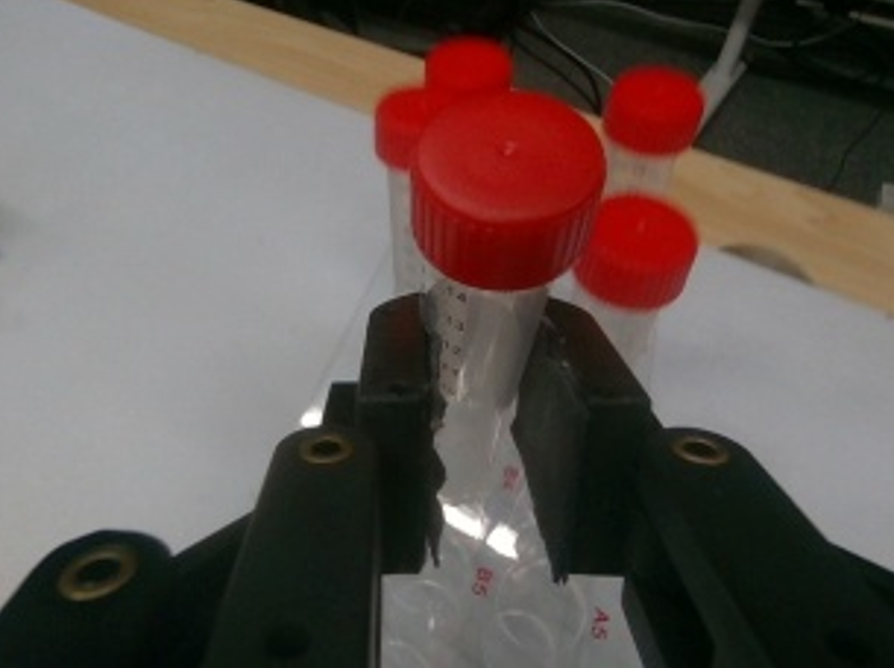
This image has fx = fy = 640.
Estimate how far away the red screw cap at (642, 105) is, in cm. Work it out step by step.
Real size ~ 2.0 cm
Edge pixels: (610, 94), (699, 124)
Apparent size = sqrt((699 - 610)**2 + (124 - 94)**2) = 94 px
Depth = focal length * real size / apparent size = 640 * 2.0 / 94 = 13.6 cm
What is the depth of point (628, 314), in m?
0.116
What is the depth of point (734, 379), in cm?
24.5
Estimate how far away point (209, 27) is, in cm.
46.5
